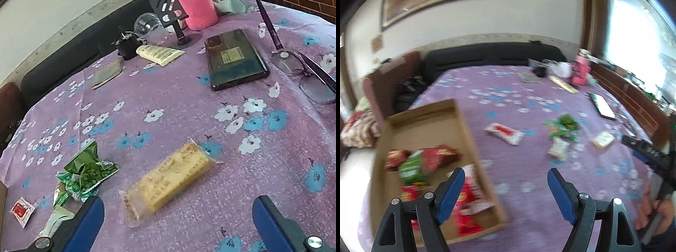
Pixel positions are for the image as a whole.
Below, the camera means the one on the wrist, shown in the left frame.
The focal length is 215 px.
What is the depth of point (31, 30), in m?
1.32
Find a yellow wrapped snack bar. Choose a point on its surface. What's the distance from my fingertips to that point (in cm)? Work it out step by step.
Where the fingertips would meet: pixel (180, 197), depth ≈ 12.9 cm
Yellow wrapped snack bar: pixel (168, 182), depth ≈ 18.0 cm
Forward = object depth - fingertip depth = 18.0 - 12.9 = 5.1 cm
Right of the fingertips ≈ -1.0 cm
Down from the fingertips ≈ 0.1 cm
Straight-line distance = sqrt(forward^2 + right^2 + down^2) = sqrt(5.1^2 + (-1.0)^2 + 0.1^2) = 5.2 cm
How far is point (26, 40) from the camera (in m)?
1.35
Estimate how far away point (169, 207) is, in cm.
17.3
